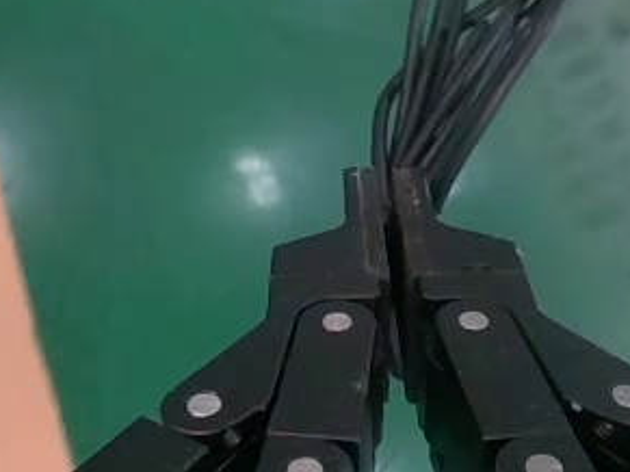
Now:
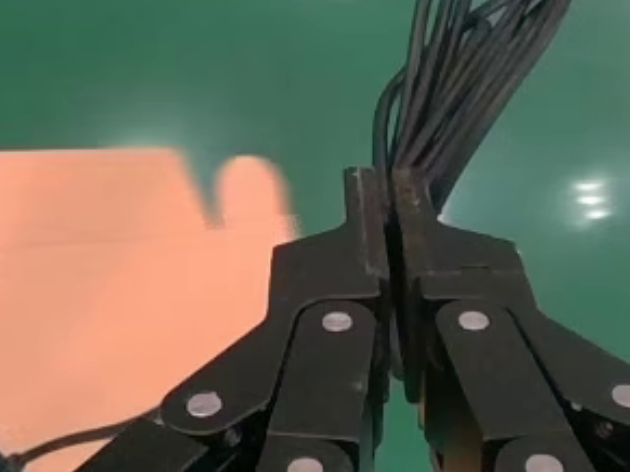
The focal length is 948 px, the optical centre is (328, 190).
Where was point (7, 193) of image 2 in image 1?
out of view
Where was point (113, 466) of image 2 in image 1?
on the gripper
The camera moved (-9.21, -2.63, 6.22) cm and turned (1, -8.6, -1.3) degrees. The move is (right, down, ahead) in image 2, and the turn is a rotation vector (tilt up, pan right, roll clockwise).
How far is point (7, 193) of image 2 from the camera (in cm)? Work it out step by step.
Same point in image 1: out of view, so can't triangulate
Depth by eye: about 43.9 cm
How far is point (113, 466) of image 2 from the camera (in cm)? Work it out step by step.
Same point in image 1: it moves with the camera, so can't triangulate
Depth by eye: about 9.1 cm
